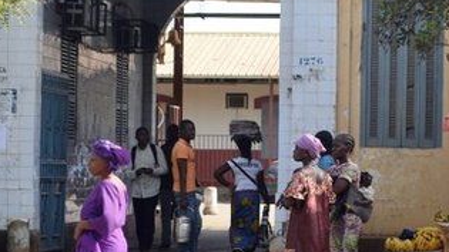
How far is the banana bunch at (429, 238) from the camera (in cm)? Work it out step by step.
Opposite edges: (412, 239), (442, 239)
Real size: about 26.9 cm
Size in the image = 442 - 412 = 30 px
Focal length: about 1370 px
Depth = focal length * real size / size in the image = 1370 * 26.9 / 30 = 1228.4 cm
